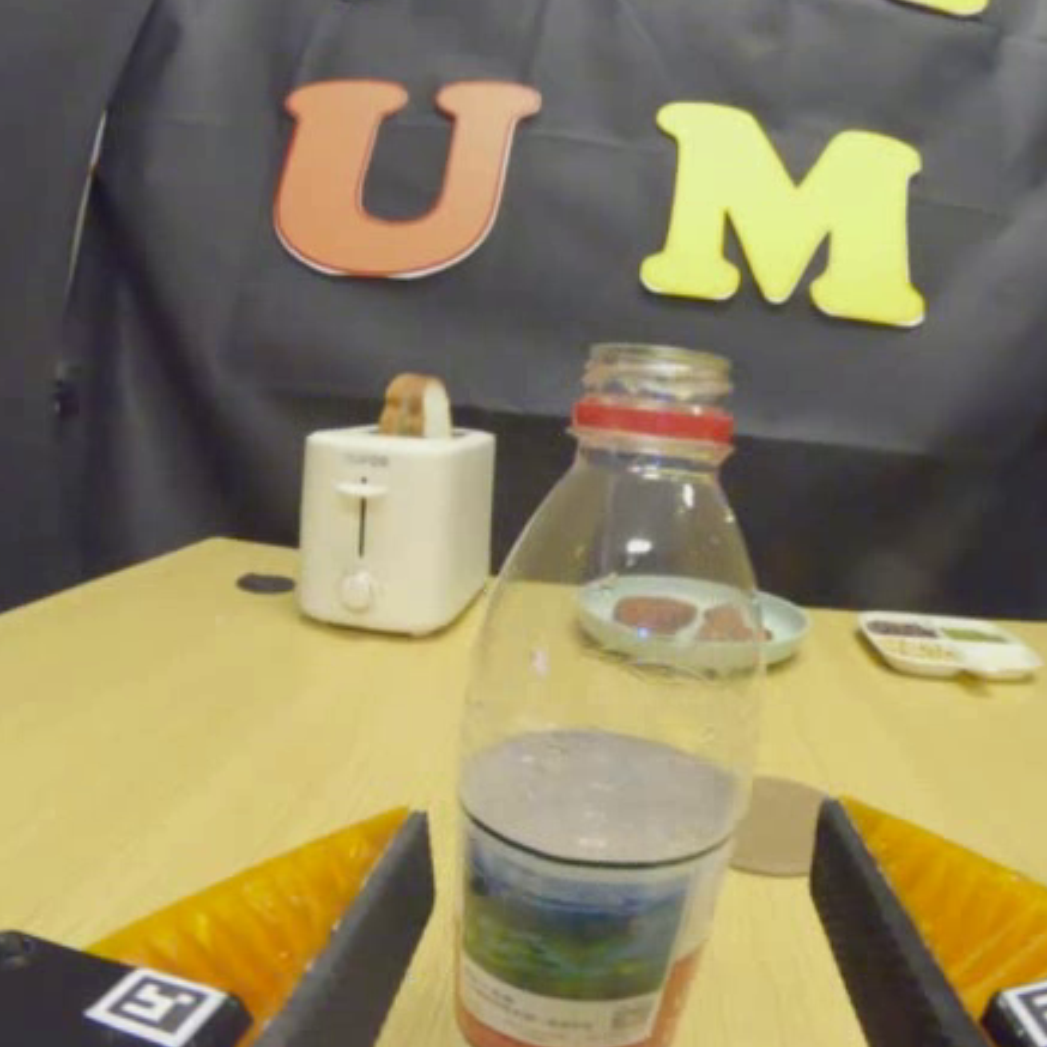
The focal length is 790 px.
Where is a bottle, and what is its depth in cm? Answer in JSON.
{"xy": [614, 645], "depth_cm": 14.2}
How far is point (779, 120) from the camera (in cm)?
83.1
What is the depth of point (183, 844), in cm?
27.2
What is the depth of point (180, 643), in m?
0.470
